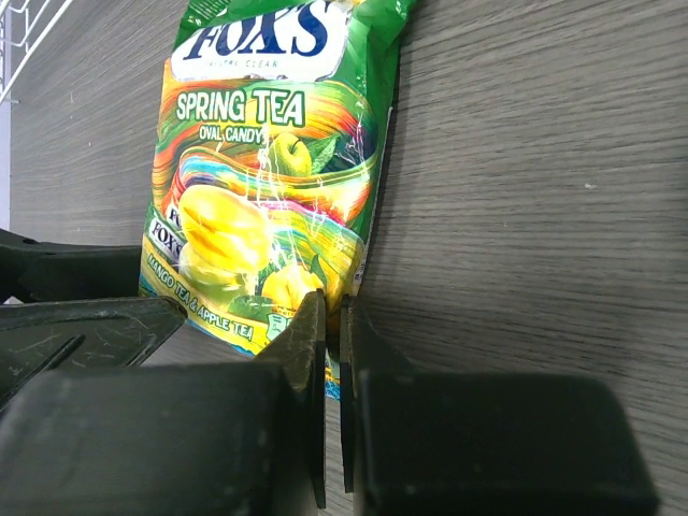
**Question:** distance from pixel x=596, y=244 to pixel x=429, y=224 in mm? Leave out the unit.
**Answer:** 47

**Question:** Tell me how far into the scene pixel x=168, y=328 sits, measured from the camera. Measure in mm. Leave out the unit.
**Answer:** 167

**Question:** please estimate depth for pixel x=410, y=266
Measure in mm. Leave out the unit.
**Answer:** 137

